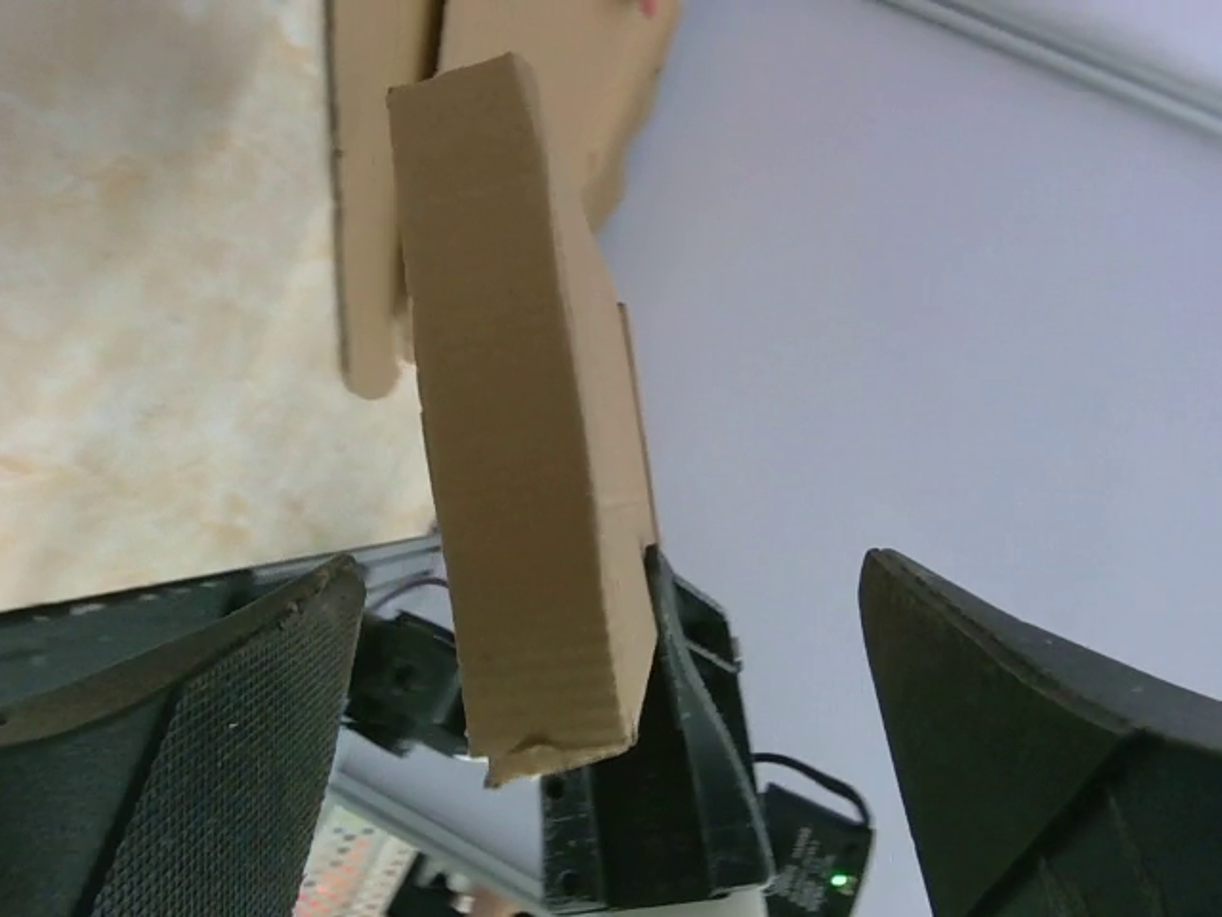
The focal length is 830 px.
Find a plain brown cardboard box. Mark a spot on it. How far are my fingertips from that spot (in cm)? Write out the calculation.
Where the fingertips would meet: at (614, 566), depth ~ 14.9 cm
Plain brown cardboard box: at (531, 411), depth ~ 15.2 cm
Ahead = object depth - fingertip depth = 15.2 - 14.9 = 0.3 cm
Right of the fingertips ~ -1.5 cm
Down from the fingertips ~ -2.8 cm
Straight-line distance = sqrt(ahead**2 + right**2 + down**2) = sqrt(0.3**2 + (-1.5)**2 + (-2.8)**2) = 3.2 cm
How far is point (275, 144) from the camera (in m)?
0.357
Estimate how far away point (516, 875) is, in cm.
85.0
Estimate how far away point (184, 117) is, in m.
0.302
